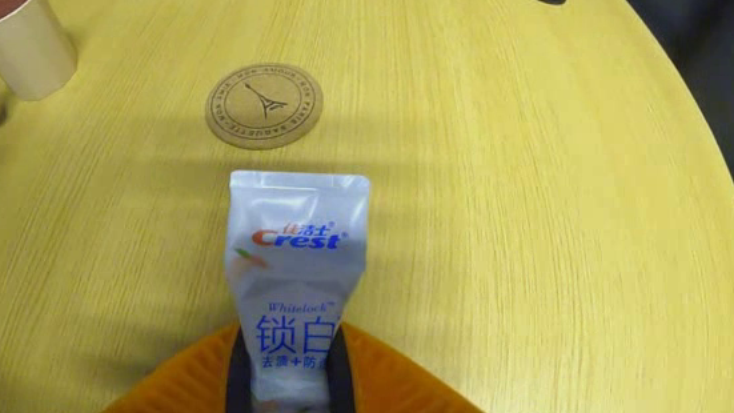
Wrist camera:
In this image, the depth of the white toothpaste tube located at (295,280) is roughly 12 cm.
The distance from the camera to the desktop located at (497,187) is 31 cm.
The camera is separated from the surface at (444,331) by 24 cm.
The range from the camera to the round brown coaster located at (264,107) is 32 cm.
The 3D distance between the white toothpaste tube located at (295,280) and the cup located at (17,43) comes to 33 cm.
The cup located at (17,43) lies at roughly 24 cm from the camera.
